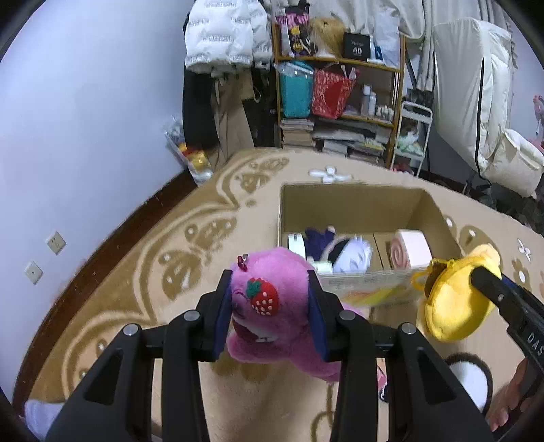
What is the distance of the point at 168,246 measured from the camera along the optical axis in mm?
376

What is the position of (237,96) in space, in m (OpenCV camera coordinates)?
(-0.174, -0.701, 1.012)

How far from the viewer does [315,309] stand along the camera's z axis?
0.288ft

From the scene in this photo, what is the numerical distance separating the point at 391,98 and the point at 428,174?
0.61 metres

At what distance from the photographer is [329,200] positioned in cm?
30.4

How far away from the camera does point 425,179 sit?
1156mm

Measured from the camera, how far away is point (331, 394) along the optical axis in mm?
181

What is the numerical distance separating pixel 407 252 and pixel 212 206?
0.40 metres

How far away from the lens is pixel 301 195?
0.985 feet

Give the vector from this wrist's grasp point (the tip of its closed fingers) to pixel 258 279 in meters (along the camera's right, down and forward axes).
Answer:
(-0.005, -0.008, -0.034)

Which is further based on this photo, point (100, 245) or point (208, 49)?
point (100, 245)

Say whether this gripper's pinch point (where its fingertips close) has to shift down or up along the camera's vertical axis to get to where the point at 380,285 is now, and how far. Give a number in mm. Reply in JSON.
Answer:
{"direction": "down", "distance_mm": 36}

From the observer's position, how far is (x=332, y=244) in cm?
29.6

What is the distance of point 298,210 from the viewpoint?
32.3cm

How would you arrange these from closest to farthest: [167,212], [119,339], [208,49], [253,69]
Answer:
[119,339]
[208,49]
[253,69]
[167,212]

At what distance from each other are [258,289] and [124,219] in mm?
1215

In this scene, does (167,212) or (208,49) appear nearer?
(208,49)

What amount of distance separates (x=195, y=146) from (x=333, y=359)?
1209 millimetres

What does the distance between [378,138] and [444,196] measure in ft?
2.50

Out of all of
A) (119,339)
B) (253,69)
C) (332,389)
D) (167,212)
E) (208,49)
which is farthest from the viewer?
(167,212)

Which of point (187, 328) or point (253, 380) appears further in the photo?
point (253, 380)

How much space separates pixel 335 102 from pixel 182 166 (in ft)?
3.35

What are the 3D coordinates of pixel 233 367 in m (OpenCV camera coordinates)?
(-0.045, 0.181, 0.212)

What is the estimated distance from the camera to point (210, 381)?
19.7 cm

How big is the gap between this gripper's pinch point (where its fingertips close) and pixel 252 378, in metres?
0.17

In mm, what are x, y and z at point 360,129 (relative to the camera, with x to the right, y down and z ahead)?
(547, -551, 1080)

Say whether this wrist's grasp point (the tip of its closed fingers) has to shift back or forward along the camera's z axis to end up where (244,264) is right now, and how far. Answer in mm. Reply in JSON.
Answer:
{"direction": "back", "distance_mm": 24}
